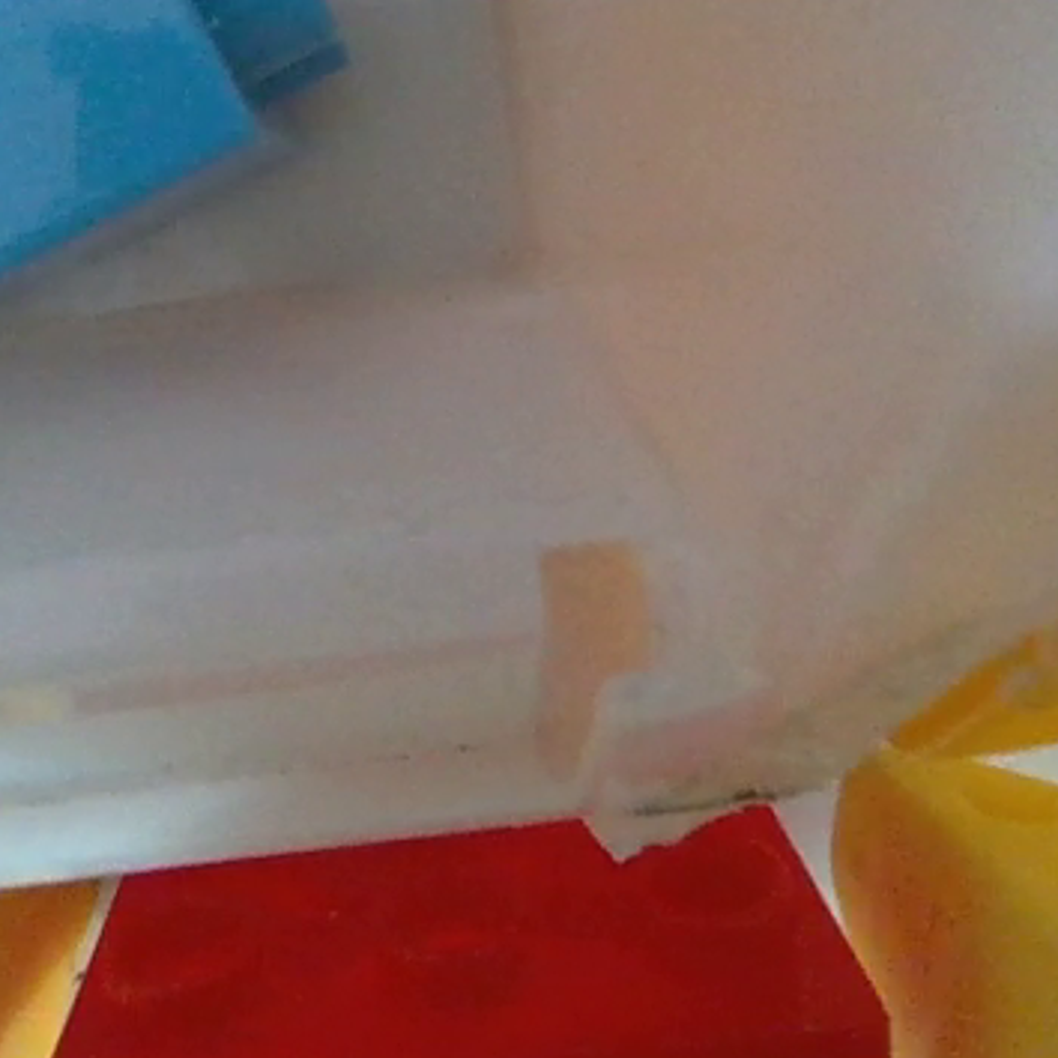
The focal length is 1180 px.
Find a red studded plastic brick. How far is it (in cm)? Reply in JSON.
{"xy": [506, 951], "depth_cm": 7.2}
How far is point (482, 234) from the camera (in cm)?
8.4
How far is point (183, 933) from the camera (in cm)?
7.5
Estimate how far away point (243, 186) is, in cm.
8.3
